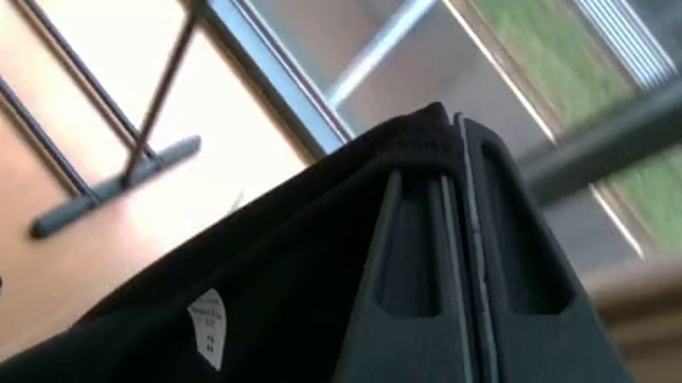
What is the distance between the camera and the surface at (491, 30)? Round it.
approximately 114 cm
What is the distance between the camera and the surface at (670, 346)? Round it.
approximately 82 cm
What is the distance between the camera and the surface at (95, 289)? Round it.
approximately 122 cm
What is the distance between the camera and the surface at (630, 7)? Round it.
approximately 93 cm
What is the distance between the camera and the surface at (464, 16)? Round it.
approximately 117 cm
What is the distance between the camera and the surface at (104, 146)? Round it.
approximately 133 cm
